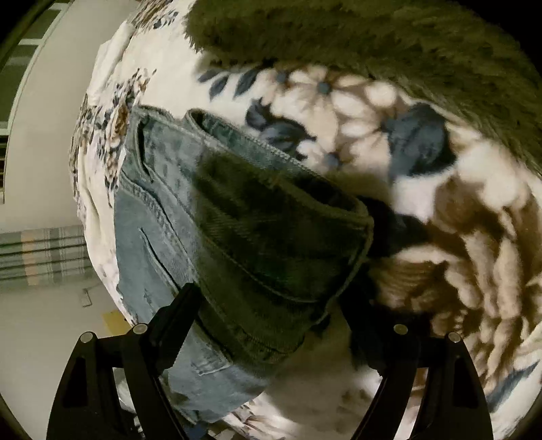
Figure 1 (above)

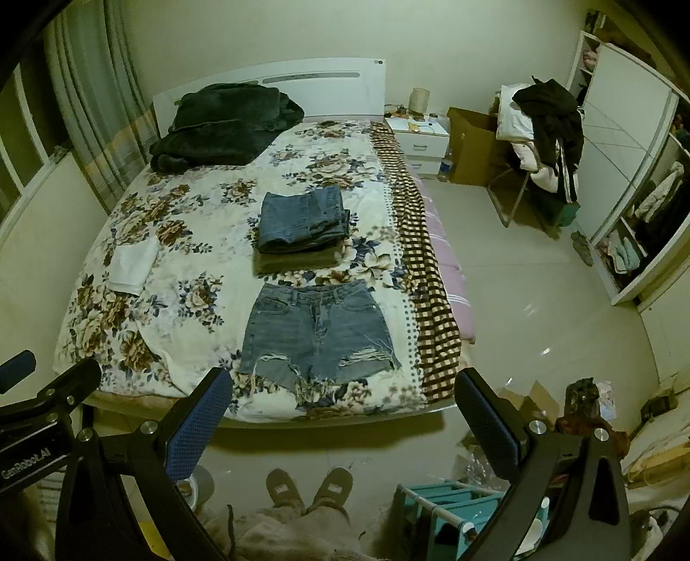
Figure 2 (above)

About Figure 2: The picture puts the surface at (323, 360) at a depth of 720 millimeters.
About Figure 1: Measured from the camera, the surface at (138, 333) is 64 millimeters away.
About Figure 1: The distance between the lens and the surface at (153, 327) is 71 millimeters.
